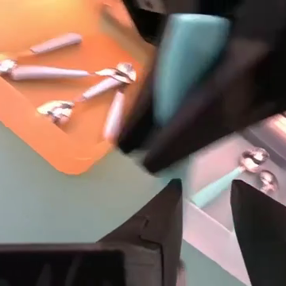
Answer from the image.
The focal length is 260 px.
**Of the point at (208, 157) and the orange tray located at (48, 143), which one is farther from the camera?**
point at (208, 157)

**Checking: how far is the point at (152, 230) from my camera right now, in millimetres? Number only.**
64

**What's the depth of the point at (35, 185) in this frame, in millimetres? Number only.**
260

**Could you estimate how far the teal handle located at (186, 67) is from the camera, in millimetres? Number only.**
88

